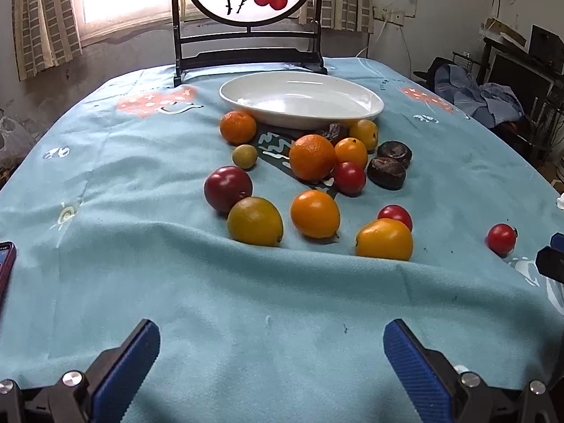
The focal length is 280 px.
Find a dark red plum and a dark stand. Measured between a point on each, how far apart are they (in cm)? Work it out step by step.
Dark red plum: pixel (228, 187), depth ≈ 21.2 cm
Dark stand: pixel (248, 6), depth ≈ 47.1 cm
Gap across the image ≈ 50.6 cm
Depth gap = 47.1 - 21.2 = 25.9 cm
Distance = √(gap across the image² + depth gap²) = √(50.6² + 25.9²) = 56.8 cm
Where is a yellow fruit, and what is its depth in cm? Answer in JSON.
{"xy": [255, 221], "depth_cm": 18.5}
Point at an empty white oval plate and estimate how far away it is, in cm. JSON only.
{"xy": [301, 99], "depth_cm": 42.4}
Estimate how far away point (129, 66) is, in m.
0.957
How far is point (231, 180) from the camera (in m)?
0.213
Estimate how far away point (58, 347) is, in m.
0.140
